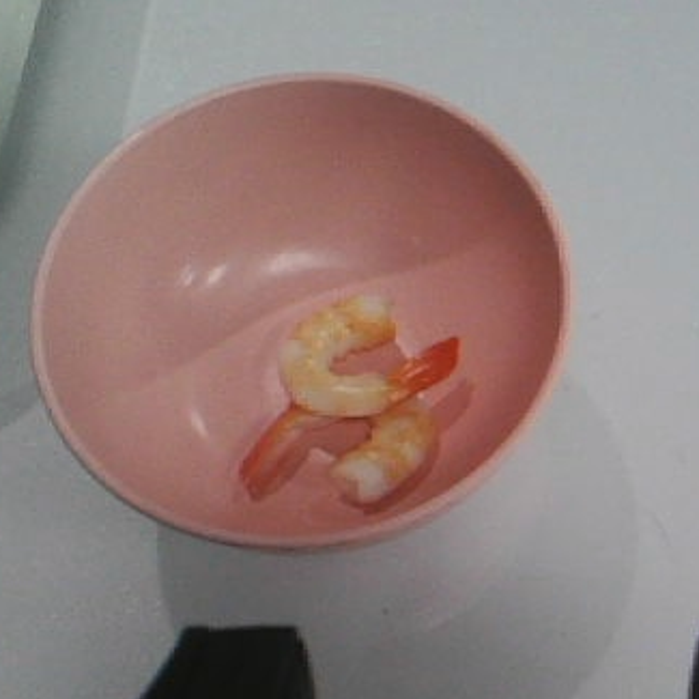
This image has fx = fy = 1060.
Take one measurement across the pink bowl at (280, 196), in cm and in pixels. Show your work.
True span ≈ 13.2 cm
Edges: (35, 311), (566, 311)
Apparent span = 566 - 35 = 531 px
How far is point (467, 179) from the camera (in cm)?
29.7
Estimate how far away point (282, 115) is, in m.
0.30
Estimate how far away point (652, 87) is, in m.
0.37
